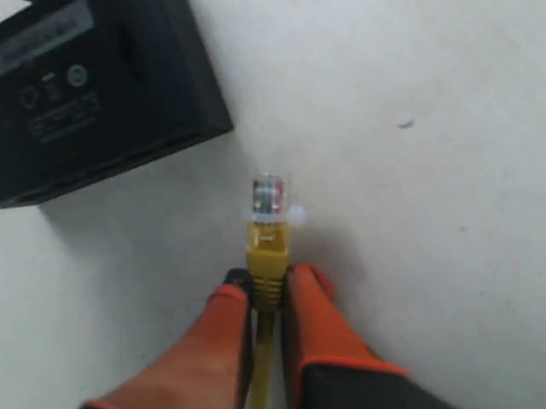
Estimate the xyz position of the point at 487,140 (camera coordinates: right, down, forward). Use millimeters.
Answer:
(59, -13, 117)

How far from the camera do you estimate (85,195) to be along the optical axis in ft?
0.498

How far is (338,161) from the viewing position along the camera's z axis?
0.418ft

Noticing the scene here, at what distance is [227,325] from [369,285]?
2.20 inches

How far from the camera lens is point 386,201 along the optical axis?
124mm

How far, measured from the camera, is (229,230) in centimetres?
13.7

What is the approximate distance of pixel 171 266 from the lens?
0.144 metres

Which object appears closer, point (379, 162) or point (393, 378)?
point (393, 378)

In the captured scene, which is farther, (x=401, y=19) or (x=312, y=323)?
(x=401, y=19)

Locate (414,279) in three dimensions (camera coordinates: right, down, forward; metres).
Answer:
(0.041, 0.027, 0.123)

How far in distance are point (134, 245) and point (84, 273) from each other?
0.076 feet

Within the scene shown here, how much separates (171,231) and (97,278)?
34 mm

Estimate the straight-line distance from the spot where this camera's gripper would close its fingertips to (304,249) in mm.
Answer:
20

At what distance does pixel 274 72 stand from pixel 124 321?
0.328ft

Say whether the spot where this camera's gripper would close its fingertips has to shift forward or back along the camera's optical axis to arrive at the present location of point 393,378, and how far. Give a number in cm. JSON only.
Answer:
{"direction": "back", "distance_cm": 5.1}

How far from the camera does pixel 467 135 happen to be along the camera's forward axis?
11.8 cm

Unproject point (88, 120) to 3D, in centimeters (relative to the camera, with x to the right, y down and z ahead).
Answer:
(-5.3, -1.9, 12.3)

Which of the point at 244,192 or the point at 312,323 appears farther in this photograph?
the point at 244,192

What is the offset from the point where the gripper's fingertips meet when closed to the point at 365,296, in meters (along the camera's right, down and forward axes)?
(0.029, 0.001, 0.006)

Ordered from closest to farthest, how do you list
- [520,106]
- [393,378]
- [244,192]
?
[393,378] → [520,106] → [244,192]

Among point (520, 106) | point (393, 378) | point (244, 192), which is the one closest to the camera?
point (393, 378)

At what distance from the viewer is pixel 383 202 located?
0.407 ft

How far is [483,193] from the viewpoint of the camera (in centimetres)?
11.7

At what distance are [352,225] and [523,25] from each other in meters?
0.073

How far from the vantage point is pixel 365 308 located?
0.126 metres

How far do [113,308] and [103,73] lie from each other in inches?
3.21

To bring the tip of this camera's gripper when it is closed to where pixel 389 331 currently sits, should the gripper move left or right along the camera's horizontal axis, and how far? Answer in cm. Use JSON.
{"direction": "right", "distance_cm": 3.5}
